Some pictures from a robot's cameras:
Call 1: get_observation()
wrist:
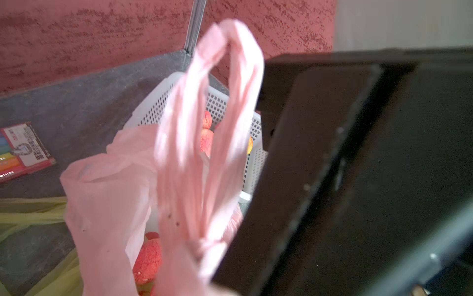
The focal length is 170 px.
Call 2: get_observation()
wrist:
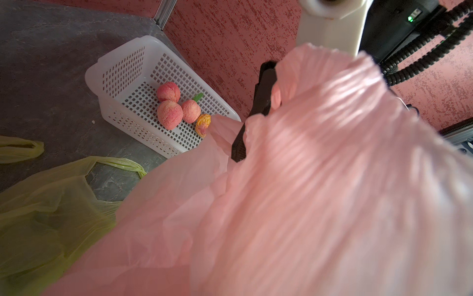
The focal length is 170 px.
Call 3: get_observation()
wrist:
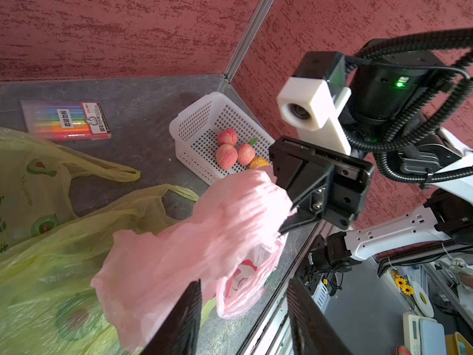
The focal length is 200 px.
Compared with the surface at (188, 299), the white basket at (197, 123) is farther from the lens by 514 millimetres.
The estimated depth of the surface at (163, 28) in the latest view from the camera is 575 millimetres.
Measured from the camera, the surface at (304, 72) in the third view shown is 142 millimetres away.
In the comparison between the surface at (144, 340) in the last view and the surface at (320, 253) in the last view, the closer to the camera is the surface at (144, 340) in the last view.
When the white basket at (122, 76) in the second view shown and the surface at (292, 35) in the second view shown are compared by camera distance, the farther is the surface at (292, 35) in the second view shown.
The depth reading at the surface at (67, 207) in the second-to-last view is 250 millimetres.
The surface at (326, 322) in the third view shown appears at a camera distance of 67 millimetres.
